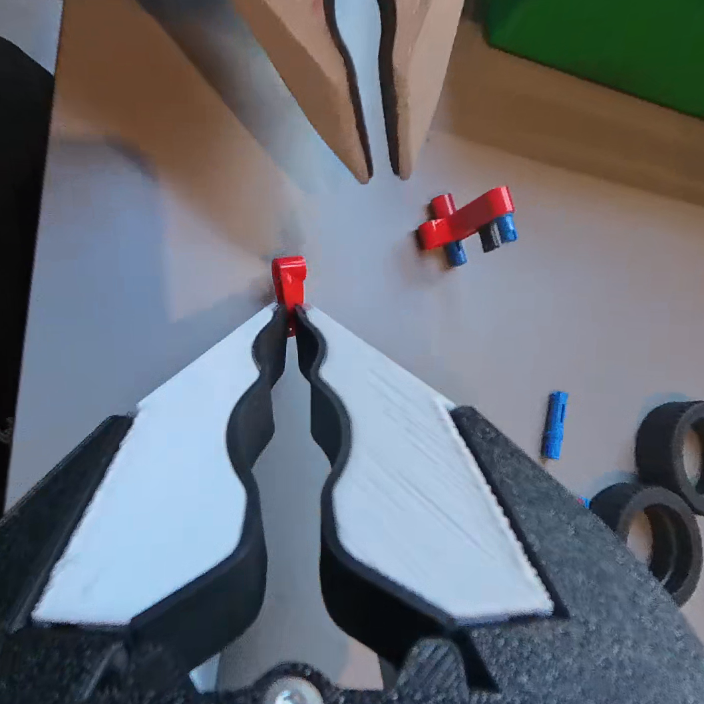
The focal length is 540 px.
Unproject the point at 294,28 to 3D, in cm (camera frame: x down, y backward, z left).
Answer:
(-6.7, -11.3, 1.3)

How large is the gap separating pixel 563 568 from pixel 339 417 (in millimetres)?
42

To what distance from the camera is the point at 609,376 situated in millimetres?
213

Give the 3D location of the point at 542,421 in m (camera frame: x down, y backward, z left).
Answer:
(0.026, -0.197, -0.066)

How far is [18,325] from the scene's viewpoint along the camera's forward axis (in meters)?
0.249

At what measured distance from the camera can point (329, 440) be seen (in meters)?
0.107

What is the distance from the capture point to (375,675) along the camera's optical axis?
0.156m

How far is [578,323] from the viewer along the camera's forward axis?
0.211 m

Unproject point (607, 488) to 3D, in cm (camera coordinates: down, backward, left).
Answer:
(5.0, -20.1, -9.0)

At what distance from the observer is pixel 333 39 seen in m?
0.114

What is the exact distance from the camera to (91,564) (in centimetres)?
6.5

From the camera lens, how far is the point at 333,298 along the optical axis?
6.67 inches

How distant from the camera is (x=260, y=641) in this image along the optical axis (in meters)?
0.144
